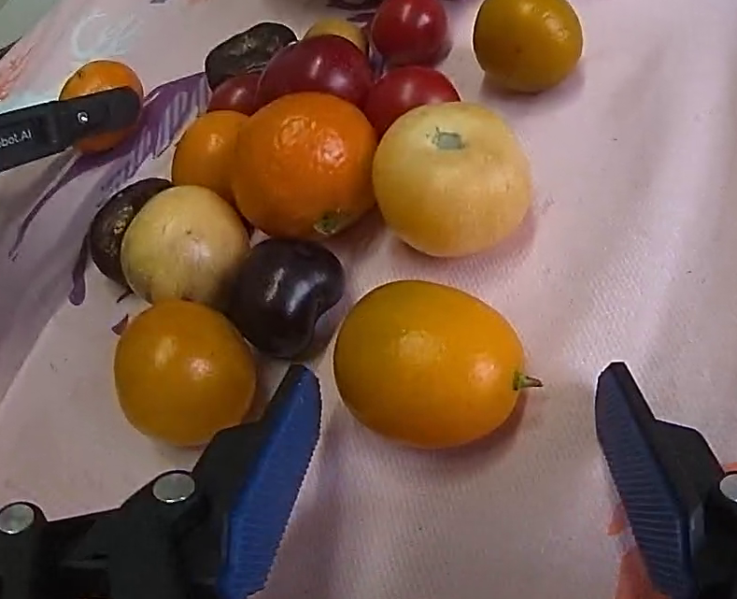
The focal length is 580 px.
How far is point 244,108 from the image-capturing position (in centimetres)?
19.7

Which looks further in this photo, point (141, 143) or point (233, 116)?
point (141, 143)

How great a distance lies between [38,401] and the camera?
188 millimetres

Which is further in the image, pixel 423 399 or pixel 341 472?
pixel 341 472

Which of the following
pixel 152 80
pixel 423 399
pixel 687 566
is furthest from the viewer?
pixel 152 80

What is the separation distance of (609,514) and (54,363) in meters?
0.190

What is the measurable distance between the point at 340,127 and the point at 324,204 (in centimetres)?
2.1

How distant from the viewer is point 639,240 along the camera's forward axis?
0.447 ft

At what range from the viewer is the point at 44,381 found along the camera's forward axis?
192 millimetres

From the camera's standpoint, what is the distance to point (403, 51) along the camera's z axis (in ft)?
0.649

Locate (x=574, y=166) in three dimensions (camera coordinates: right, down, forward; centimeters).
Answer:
(6.0, -3.8, 15.8)

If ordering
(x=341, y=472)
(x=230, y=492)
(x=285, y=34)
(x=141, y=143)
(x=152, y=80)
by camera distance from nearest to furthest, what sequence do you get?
(x=230, y=492), (x=341, y=472), (x=285, y=34), (x=141, y=143), (x=152, y=80)

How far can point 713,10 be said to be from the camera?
17.0 cm

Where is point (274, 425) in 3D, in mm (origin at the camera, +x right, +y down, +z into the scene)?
(-16, 22, 97)

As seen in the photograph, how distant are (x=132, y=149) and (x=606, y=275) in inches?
8.66

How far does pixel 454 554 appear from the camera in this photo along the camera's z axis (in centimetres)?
11.4

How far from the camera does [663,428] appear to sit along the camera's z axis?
0.082m

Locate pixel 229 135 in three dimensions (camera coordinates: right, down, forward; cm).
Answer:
(-4.6, -5.1, 17.6)

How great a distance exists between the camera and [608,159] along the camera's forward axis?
6.07 inches

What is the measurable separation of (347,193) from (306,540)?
0.088m

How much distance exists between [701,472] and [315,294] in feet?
0.333

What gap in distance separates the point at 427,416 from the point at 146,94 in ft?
0.827

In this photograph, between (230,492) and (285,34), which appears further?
(285,34)
